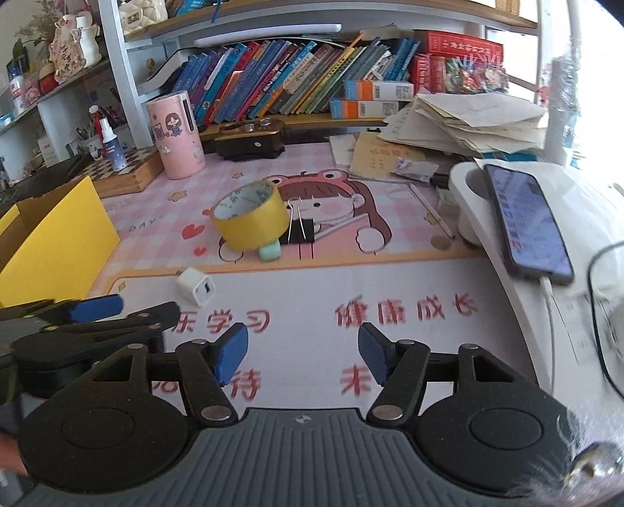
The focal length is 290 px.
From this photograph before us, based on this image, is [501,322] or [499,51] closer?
[501,322]

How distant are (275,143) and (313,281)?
322 millimetres

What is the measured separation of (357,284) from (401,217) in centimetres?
12.5

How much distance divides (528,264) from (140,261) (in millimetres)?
420

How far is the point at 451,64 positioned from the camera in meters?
0.472

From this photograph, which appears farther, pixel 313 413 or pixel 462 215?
pixel 462 215

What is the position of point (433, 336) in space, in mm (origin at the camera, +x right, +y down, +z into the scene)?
(113, 66, 224)

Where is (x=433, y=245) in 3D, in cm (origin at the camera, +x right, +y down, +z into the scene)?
(15.0, -1.5, 30.4)

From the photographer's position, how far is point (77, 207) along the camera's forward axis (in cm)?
28.6

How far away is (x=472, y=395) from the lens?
0.056 meters

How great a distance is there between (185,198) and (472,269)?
423 millimetres

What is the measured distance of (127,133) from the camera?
0.682 meters

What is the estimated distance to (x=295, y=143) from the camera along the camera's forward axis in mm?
576

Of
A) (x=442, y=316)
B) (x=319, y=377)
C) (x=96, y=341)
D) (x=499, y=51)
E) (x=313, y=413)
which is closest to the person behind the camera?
(x=313, y=413)

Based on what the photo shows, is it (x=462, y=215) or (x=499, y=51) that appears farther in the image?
(x=499, y=51)

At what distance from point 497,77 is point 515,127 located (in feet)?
0.944

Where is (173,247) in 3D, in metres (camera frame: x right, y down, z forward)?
(-0.163, -0.015, 0.351)

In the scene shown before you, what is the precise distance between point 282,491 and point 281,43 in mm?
674

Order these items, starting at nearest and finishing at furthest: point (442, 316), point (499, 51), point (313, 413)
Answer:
point (313, 413)
point (442, 316)
point (499, 51)

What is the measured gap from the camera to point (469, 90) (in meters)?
0.461

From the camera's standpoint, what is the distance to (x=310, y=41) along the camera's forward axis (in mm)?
482

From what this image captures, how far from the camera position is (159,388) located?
8.25 inches

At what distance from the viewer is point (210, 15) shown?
400 millimetres
